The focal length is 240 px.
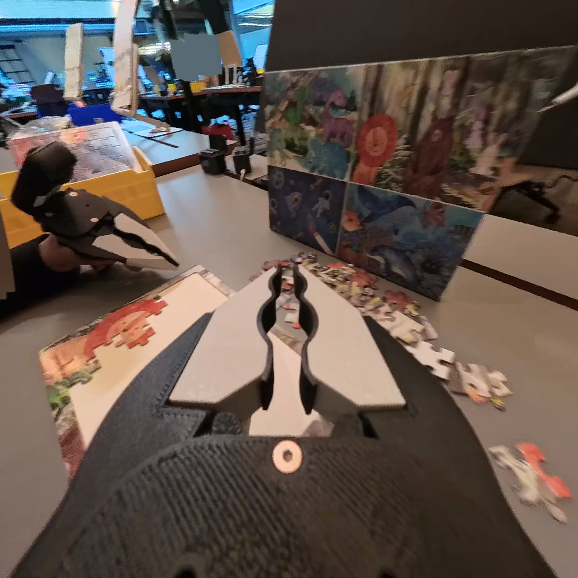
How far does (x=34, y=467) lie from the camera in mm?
199

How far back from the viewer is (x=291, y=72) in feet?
0.965

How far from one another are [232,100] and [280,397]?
9.918 feet

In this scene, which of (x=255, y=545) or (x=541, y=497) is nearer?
(x=255, y=545)

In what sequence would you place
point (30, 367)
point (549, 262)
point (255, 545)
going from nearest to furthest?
point (255, 545), point (30, 367), point (549, 262)

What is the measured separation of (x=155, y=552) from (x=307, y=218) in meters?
0.377

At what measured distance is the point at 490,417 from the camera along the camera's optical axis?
0.199 metres

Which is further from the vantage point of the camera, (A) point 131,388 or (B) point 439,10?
(B) point 439,10

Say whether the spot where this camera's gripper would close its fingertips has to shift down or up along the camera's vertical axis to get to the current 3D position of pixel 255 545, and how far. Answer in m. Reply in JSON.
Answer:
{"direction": "down", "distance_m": 0.056}

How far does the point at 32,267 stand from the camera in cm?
33.2

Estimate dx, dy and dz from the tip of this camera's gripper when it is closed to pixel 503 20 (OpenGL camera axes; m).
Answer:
(0.182, 0.212, -0.052)

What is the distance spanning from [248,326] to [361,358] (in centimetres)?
4.0

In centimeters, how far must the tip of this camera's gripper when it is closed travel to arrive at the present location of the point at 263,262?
23.5

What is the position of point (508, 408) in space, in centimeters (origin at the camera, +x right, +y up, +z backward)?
(18.3, -10.0, -20.3)

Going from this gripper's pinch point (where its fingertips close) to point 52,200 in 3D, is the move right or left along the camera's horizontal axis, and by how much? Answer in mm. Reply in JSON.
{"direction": "left", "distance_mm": 290}

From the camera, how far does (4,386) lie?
25.6 centimetres

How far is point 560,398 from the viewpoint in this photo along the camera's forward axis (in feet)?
0.672

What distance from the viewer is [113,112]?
160.9 cm

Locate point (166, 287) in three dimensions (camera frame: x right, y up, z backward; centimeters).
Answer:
(-17.8, 0.3, -35.4)

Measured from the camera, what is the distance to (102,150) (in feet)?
1.869

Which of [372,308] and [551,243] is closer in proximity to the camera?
[372,308]

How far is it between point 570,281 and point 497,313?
0.121m

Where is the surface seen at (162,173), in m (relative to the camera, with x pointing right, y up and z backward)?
(-0.403, 0.368, -0.772)

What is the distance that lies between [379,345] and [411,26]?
0.345m

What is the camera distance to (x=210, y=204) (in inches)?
21.98

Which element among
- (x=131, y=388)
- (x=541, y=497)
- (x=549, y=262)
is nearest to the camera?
(x=131, y=388)

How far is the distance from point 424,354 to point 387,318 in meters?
0.054
